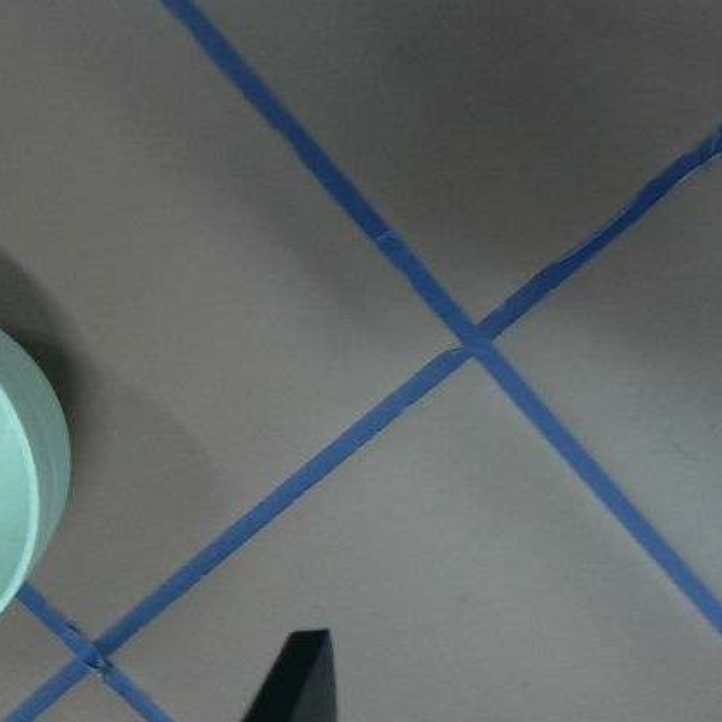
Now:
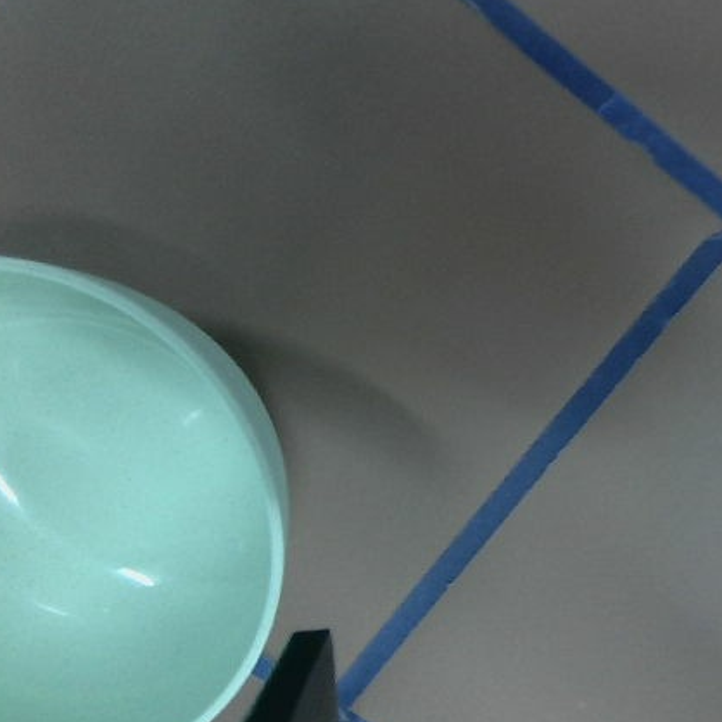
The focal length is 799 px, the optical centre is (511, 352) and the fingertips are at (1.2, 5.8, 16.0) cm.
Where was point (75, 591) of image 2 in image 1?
out of view
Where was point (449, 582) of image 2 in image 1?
[203, 574]
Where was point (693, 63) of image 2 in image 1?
[454, 220]
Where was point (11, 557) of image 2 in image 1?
out of view
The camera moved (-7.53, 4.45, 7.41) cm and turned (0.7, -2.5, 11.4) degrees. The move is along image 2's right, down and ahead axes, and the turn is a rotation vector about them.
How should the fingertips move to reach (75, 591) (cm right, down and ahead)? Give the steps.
Same point in image 1: out of view, so can't triangulate
Depth by eye ≈ 26.5 cm
Right of the camera = (x − centre x) × depth ÷ focal length = (75 − 511) × 26.5 ÷ 799 = -14.5 cm
Down from the camera = (y − centre y) × depth ÷ focal length = (591 − 352) × 26.5 ÷ 799 = 7.9 cm
Offset = (right, down, depth) − fingertips = (-14.5, 7.9, 26.5) − (1.2, 5.8, 16.0) = (-15.7, 2.1, 10.5) cm
Would closing now pinch that exact spot? no
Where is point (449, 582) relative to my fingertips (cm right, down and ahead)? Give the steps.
Same point in image 1: (203, 574)
Lens distortion: small
With the camera's turn undone = (203, 574) rotated by (-0.7, 2.5, -11.4) degrees = (291, 634)
Shift in x = 291 − 449 = -158 px
Pixels from centre = 291 − 511 = -220 px
Depth = (focal length × move right − pixels from centre × move ahead) ÷ shift = (799 × (-7.53) − (-220) × 7.41) ÷ (-158) = (-6016.47 − (-1630.2)) ÷ (-158) = -4386.27 ÷ (-158) = 27.8 cm
Right of the camera = (x − centre x) × depth ÷ focal length = (449 − 511) × 27.8 ÷ 799 = -2.2 cm
Down from the camera = (y − centre y) × depth ÷ focal length = (582 − 352) × 27.8 ÷ 799 = 8.0 cm
Offset = (right, down, depth) − fingertips = (-2.2, 8.0, 27.8) − (1.2, 5.8, 16.0) = (-3.4, 2.2, 11.8) cm
Would closing now pinch that exact spot? no
